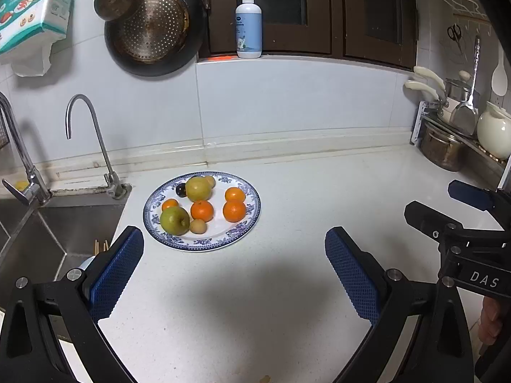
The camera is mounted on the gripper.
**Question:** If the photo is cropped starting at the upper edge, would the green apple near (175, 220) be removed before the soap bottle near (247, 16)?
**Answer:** no

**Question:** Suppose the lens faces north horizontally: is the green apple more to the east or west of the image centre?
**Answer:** west

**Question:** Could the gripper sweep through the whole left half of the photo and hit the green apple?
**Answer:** yes

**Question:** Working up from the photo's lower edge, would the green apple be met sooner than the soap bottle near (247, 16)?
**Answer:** yes

